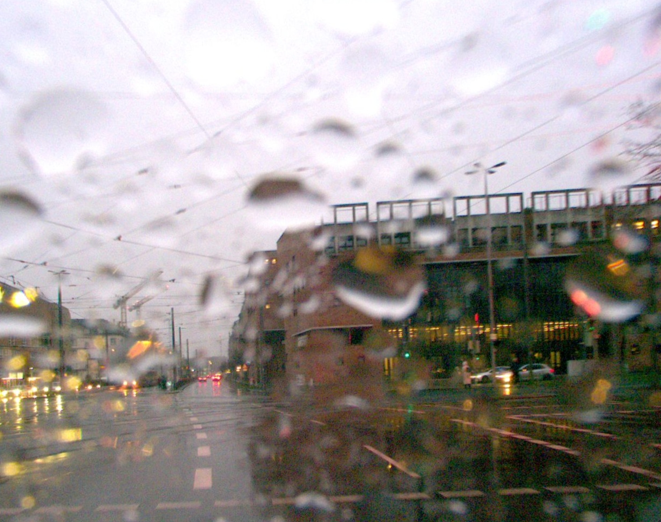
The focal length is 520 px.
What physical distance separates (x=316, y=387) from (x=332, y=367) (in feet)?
9.46

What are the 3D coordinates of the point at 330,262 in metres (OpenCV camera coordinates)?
(-0.16, 0.30, 60.39)

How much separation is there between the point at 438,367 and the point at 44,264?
41.9m

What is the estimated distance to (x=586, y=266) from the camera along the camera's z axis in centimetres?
3996

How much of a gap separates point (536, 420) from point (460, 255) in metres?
46.9

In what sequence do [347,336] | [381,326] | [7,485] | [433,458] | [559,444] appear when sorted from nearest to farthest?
1. [7,485]
2. [433,458]
3. [559,444]
4. [381,326]
5. [347,336]

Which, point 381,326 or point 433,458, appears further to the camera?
point 381,326

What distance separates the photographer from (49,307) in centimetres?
2390

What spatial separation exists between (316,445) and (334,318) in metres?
14.3

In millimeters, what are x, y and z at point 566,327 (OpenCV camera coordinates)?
(24339, 7051, 56291)

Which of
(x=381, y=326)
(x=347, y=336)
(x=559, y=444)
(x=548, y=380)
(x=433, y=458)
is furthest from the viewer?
(x=347, y=336)

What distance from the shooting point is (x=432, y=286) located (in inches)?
2273

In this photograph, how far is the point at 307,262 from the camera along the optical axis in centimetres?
6236

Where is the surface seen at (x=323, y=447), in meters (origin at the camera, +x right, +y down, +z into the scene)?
(-0.70, 20.50, 56.27)

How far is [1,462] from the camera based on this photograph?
9.84m

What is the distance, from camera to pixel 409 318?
5098 cm

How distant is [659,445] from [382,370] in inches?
1913

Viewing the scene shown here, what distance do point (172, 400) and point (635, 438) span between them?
43.4 metres

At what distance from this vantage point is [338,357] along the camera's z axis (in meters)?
58.3

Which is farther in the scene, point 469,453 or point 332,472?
point 469,453

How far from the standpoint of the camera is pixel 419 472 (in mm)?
7540

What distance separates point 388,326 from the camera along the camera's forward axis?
59.0 metres
